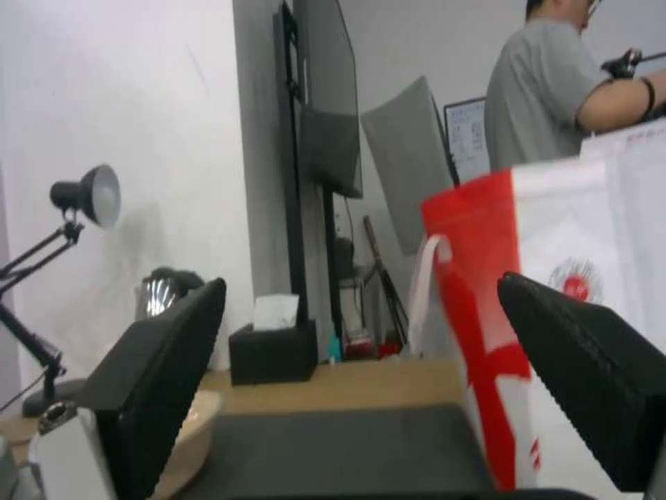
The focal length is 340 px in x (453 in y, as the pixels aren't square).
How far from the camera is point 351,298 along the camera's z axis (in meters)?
2.039

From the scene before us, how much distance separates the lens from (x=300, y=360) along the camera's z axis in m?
0.819

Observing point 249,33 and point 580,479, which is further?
point 249,33

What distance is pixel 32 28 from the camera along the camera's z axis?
105.4 centimetres

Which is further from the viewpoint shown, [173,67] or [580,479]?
[173,67]

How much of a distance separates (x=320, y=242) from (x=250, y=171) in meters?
0.618

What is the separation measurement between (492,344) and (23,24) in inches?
58.04

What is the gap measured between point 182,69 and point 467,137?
2.131 meters

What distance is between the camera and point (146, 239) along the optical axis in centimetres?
101.2

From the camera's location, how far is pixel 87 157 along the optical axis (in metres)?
1.040

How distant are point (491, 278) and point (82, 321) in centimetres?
121.5

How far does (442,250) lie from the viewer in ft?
1.345

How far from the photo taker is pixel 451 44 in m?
2.763

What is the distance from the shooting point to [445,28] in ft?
9.104

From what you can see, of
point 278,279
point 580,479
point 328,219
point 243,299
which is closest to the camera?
point 580,479

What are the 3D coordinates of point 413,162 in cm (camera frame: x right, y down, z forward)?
(39.2, -33.5, 169.9)

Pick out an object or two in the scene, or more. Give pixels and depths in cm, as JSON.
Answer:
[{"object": "bag", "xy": [487, 278], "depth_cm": 35.8}]

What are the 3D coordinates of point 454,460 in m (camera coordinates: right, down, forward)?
(0.168, 0.221, 0.478)
